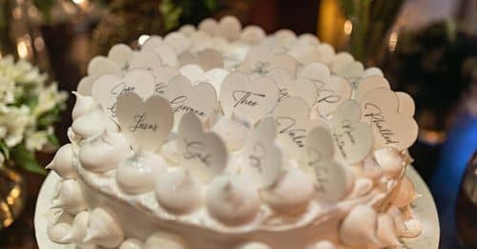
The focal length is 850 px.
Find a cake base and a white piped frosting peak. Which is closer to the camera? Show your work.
Cake base: at (418, 207), depth ≈ 64.7 cm
White piped frosting peak: at (232, 199), depth ≈ 53.3 cm
Depths: 53.3 < 64.7
Answer: white piped frosting peak
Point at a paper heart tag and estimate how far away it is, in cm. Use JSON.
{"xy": [324, 165], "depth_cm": 55.5}
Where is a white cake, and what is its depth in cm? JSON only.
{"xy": [234, 146], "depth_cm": 58.6}
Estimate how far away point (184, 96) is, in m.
0.614
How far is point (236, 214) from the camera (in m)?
0.536
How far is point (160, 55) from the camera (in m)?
0.702
